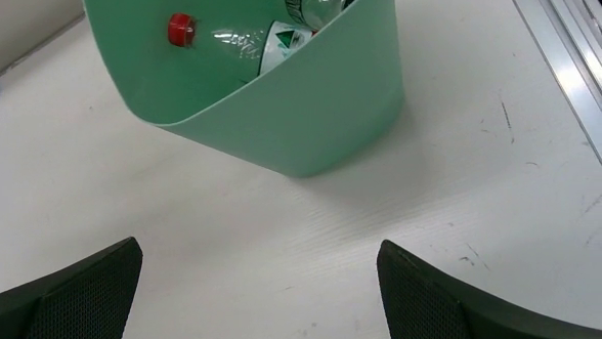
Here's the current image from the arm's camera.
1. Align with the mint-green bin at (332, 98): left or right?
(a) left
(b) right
b
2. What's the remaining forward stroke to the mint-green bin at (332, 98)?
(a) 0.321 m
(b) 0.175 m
b
